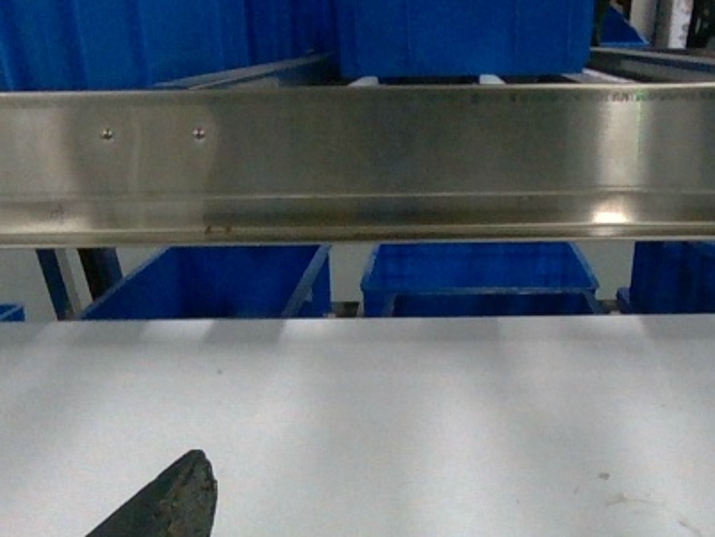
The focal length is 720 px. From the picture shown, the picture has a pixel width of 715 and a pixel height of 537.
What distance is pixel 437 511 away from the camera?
370 millimetres

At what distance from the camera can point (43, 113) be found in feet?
1.55

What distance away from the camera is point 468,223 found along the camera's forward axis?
0.47 metres

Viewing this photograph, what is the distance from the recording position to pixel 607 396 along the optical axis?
44.5 cm

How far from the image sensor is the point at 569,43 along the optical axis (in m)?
0.92

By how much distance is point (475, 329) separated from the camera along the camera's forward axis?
0.53 meters

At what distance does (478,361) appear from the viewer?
1.618 ft

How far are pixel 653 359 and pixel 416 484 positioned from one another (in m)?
0.20

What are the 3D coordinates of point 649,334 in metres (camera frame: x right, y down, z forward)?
(0.214, 0.048, 0.506)

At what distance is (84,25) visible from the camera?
1.648 feet

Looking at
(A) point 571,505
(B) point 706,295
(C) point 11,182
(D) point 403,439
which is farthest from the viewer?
(B) point 706,295

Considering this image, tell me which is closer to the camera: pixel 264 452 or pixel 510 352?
pixel 264 452

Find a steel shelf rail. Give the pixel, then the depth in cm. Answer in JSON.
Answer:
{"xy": [439, 165], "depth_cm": 45.9}

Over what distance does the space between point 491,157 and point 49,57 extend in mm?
277

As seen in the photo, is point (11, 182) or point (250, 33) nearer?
point (11, 182)

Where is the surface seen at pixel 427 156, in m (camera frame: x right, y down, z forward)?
(0.045, -0.070, 0.458)

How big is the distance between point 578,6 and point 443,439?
68.3 centimetres

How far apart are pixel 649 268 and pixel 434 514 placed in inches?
28.78
